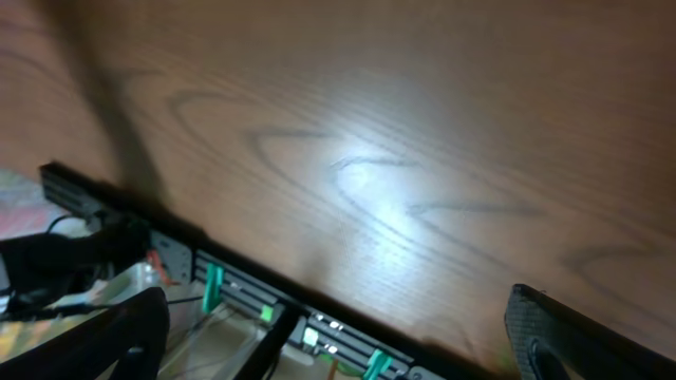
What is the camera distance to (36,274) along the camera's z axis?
352 mm

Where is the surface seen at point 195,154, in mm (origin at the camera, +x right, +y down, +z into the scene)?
(-170, -41, 418)

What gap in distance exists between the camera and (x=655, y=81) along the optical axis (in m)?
0.236

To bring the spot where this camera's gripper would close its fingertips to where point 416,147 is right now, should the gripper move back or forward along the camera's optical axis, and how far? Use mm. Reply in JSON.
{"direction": "forward", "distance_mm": 220}

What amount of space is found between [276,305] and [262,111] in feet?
0.773

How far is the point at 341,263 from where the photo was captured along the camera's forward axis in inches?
15.52

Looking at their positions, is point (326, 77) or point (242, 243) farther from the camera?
point (242, 243)

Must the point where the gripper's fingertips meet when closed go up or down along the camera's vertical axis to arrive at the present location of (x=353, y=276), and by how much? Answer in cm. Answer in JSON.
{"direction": "down", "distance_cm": 6.6}

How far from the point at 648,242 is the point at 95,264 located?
1.815 feet

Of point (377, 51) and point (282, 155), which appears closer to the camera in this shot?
point (377, 51)

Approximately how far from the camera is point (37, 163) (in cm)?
55.5

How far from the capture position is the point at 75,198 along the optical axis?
0.505 meters

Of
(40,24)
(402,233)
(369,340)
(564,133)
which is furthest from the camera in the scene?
(40,24)

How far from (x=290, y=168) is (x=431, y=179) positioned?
148mm

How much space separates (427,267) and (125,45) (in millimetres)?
425

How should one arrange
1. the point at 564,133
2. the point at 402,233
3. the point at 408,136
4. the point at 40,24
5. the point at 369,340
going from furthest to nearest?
the point at 40,24, the point at 369,340, the point at 402,233, the point at 408,136, the point at 564,133

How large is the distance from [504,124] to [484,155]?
30 mm

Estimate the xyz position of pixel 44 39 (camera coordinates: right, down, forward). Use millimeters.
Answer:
(-380, -195, 445)

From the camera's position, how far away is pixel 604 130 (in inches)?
10.09

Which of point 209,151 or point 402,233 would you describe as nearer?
point 402,233

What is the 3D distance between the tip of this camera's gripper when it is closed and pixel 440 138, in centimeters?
24.2

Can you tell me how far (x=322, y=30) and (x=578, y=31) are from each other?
198mm

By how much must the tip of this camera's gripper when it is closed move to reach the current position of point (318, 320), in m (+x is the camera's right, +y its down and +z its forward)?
(-0.020, 0.125, 0.319)

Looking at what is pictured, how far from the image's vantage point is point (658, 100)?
0.239m

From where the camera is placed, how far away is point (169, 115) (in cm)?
41.2

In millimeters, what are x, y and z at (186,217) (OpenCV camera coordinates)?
(-202, 41, 466)

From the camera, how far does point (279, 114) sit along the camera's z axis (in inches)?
13.98
